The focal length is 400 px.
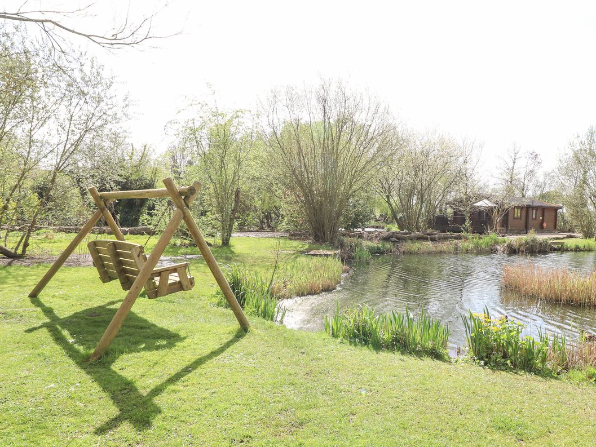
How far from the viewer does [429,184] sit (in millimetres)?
27969

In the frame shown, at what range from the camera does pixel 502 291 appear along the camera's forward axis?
12963mm

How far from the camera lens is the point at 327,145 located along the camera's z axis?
20.4 m

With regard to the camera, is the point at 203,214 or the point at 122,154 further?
the point at 203,214

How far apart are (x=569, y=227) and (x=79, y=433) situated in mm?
47834

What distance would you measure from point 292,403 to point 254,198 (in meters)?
19.5

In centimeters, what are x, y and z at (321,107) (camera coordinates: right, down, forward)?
(123, -574, 2021)

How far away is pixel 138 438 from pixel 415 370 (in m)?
3.42

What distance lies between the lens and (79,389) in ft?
13.8

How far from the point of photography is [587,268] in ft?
58.0

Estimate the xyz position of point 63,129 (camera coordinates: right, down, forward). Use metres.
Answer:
(-6.85, -2.74, 12.73)

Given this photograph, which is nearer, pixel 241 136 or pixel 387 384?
pixel 387 384

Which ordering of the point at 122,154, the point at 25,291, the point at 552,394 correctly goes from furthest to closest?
the point at 122,154 > the point at 25,291 > the point at 552,394

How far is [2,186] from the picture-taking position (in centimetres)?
1228

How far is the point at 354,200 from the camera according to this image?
25.0 m

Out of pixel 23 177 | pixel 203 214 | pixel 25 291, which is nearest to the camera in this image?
pixel 25 291

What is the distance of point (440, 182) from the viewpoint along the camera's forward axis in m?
28.7

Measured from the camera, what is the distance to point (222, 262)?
496 inches

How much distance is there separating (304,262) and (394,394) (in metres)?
9.99

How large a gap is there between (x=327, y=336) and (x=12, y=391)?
4.37 m

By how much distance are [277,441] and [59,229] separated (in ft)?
51.3

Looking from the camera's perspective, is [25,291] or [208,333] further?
[25,291]

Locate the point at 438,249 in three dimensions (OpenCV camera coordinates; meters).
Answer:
(8.59, 1.62, 23.49)
